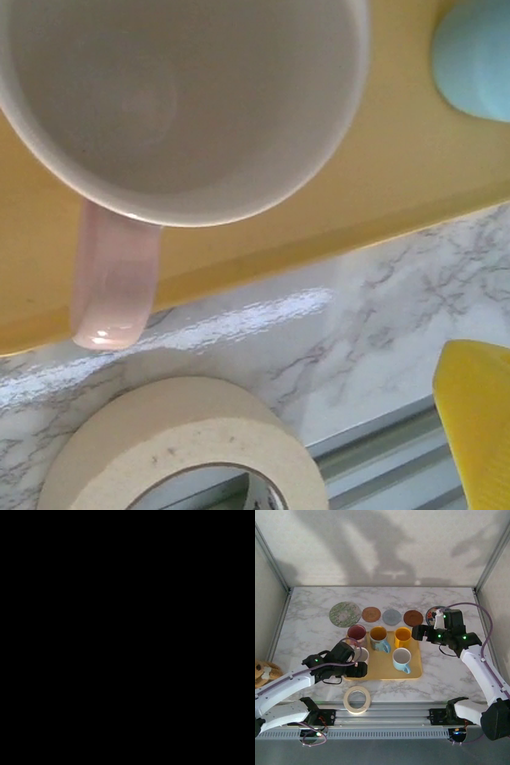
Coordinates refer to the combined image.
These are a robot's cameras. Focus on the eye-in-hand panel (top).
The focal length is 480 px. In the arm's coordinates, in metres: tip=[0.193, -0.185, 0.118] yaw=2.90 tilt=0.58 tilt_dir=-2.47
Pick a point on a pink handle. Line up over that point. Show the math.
Pink handle: pixel (116, 279)
Where the gripper would land: (116, 271)
Gap right in the picture ≈ -0.015 m
Gap up in the picture ≈ 0.015 m
Picture right, in the arm's axes = (cos(yaw), sin(yaw)) = (cos(2.90), sin(2.90)) = (-0.971, 0.239)
Picture up, in the arm's axes = (-sin(yaw), cos(yaw)) = (-0.239, -0.971)
Move = gap right · picture right + gap up · picture up = -0.015 · (-0.971, 0.239) + 0.015 · (-0.239, -0.971) = (0.011, -0.018) m
Target = tip + move = (0.193, -0.185) + (0.011, -0.018) = (0.204, -0.203) m
Distance to move = √(0.011² + (-0.018)²) = 0.021 m
Already lined up (within 0.02 m)? 0.021 ≥ 0.02, so no
